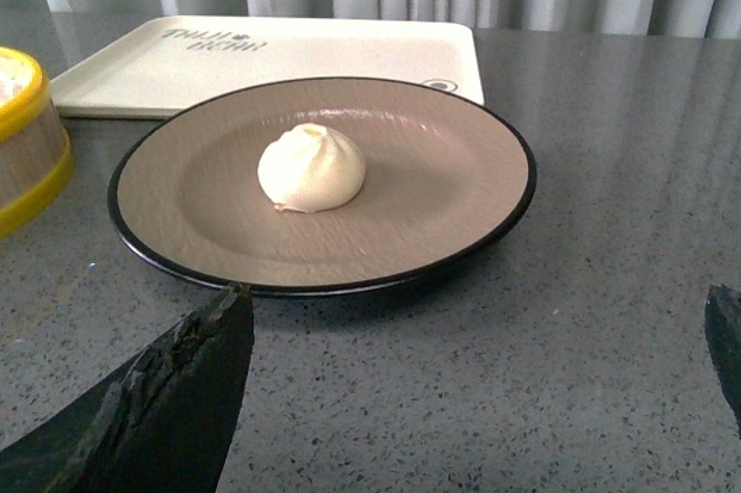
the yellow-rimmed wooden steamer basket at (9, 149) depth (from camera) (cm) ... 31.2
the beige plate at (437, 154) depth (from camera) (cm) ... 34.7
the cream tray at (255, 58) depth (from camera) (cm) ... 58.3
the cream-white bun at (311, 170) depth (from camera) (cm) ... 28.7
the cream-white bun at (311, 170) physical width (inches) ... 2.3
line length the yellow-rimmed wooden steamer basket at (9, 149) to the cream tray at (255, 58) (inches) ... 11.7
